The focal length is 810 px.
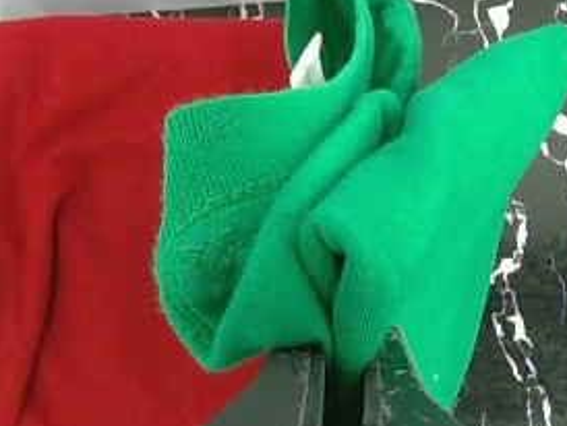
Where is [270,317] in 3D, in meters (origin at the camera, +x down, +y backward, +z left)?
(0.016, -0.120, 0.002)

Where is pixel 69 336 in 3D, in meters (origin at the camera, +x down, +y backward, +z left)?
(0.060, -0.402, 0.103)

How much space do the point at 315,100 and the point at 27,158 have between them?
30.5cm

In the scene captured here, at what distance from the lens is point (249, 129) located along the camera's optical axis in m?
0.137

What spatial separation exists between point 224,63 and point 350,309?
32.2 cm

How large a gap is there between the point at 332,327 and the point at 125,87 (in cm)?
32.7

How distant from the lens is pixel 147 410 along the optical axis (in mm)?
392

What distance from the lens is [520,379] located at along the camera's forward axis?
48.5 cm

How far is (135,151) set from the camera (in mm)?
422

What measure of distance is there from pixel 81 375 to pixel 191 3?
28.0 cm

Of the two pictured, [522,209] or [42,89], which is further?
[522,209]

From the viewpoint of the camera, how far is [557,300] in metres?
0.495

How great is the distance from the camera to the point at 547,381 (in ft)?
1.585

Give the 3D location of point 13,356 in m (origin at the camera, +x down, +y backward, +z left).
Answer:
(0.069, -0.397, 0.128)

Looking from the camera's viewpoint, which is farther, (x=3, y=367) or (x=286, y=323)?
(x=3, y=367)

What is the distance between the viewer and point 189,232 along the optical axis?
13.8 centimetres

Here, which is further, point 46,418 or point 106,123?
point 106,123

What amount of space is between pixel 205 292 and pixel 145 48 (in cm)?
31.5

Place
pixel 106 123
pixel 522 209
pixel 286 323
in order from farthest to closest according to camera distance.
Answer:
pixel 522 209 > pixel 106 123 > pixel 286 323

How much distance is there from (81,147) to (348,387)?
32.7 cm

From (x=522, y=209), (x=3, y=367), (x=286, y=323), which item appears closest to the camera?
(x=286, y=323)

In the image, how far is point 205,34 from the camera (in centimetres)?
43.3

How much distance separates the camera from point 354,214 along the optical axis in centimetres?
12.6
